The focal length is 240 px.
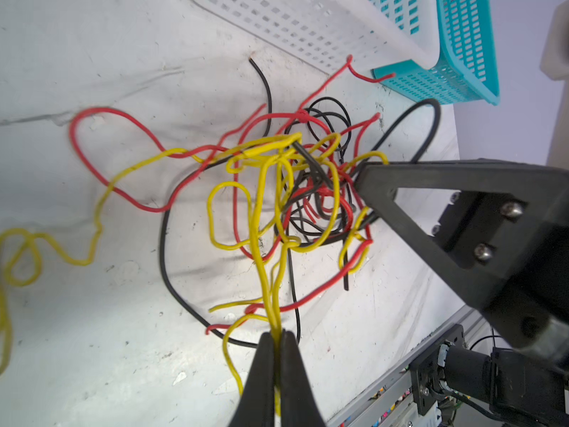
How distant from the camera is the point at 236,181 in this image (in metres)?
0.209

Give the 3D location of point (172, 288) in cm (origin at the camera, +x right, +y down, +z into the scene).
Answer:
(-8.0, 5.0, 17.1)

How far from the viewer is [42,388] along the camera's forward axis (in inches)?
5.06

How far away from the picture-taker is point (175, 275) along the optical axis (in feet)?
0.572

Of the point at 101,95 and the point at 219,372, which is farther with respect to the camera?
the point at 219,372

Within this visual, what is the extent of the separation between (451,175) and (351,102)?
251 millimetres

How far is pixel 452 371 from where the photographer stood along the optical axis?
38.8 cm

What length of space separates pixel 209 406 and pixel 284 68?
0.976 feet

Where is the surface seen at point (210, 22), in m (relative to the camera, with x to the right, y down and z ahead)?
(-0.065, -0.157, 0.208)

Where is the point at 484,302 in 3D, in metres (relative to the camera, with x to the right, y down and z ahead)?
(0.094, 0.039, 0.117)

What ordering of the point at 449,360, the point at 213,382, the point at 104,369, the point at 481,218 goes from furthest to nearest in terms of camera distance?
the point at 449,360 → the point at 213,382 → the point at 104,369 → the point at 481,218

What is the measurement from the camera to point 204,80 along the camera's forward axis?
0.200 m

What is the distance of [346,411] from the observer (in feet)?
0.905

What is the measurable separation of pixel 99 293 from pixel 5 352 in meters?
0.045

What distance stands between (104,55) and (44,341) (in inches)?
6.63

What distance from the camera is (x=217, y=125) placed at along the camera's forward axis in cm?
20.4

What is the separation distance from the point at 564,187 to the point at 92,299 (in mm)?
240

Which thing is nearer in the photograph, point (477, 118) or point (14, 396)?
point (14, 396)

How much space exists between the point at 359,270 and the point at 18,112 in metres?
0.326

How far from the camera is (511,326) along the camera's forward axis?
105 millimetres

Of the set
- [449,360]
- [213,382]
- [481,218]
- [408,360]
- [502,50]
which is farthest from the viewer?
[502,50]

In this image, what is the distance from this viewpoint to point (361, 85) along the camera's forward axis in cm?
34.9

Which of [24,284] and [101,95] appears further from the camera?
[101,95]
